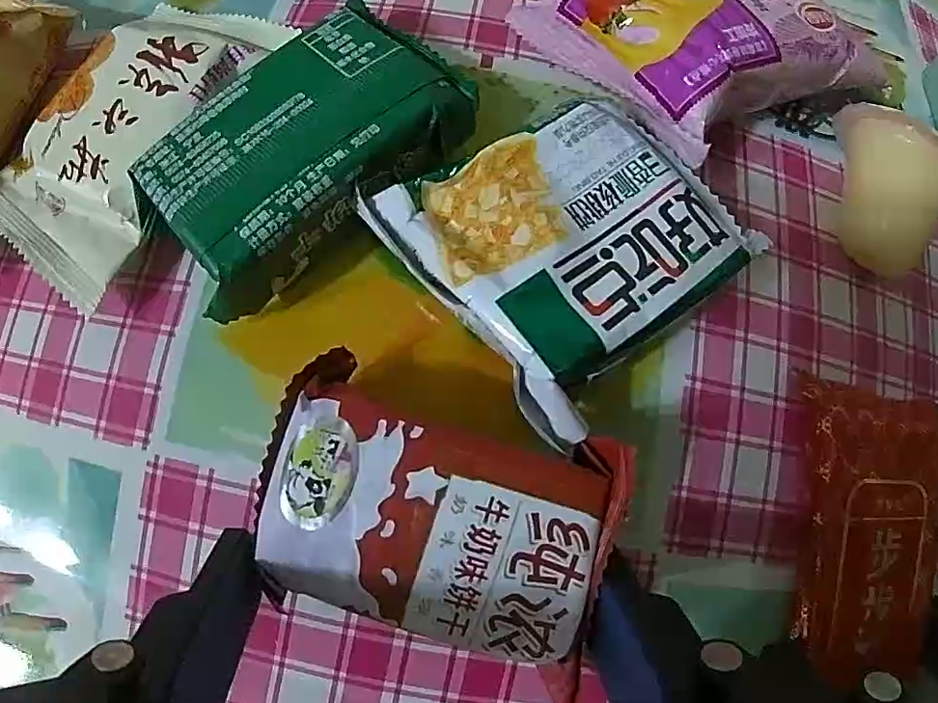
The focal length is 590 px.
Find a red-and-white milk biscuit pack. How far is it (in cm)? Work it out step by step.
Location: (428, 531)
Endpoints: (264, 469), (597, 581)
Size in pixels = √((597 − 264)² + (581 − 469)²) = 351 px
Real size ≈ 6.5 cm
Distance from the camera = focal length × real size ÷ size in pixels = 590 × 6.5 ÷ 351 = 10.9 cm
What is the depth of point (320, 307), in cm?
13.8
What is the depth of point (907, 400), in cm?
13.1
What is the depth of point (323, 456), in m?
0.11
